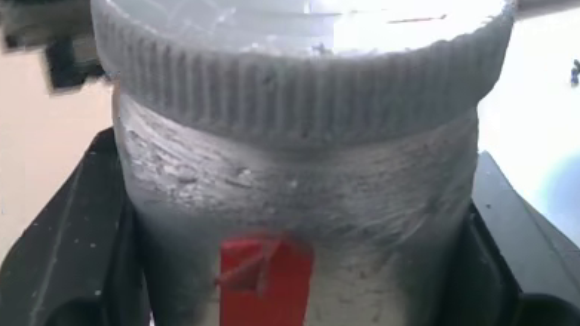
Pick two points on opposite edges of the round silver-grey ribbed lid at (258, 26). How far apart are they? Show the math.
Physical size: about 4.3 cm
Edge pixels: (95, 26), (511, 26)
Size in pixels = 511 - 95 = 416 px
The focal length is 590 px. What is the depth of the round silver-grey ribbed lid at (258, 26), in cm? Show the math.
Distance = focal length * physical size / size in pixels = 590 * 4.3 / 416 = 6.1 cm
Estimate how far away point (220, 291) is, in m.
0.063
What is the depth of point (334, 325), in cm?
6.7
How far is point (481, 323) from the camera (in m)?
0.066
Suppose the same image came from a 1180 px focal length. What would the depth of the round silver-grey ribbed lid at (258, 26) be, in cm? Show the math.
Distance = focal length * physical size / size in pixels = 1180 * 4.3 / 416 = 12.2 cm
